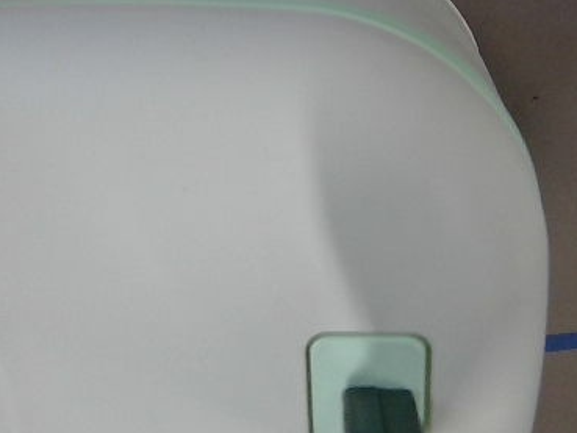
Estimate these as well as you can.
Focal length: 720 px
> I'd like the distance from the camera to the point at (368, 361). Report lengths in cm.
The point at (368, 361) sits about 14.8 centimetres away.
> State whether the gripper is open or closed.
No gripper can be clearly seen in the photo, so it isn't possible to tell.
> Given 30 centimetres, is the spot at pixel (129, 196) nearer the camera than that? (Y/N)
Y
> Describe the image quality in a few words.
Soft, slightly blurry, and low in detail.
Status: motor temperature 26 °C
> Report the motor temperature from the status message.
The motor temperature is 26 °C.
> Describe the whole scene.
A smooth white object with a rounded corner and a pale green line along its edge fills most of the view. Near the bottom is a pale green rounded panel with a dark, blocky part on it. A brownish surface with a blue strip shows at the right.
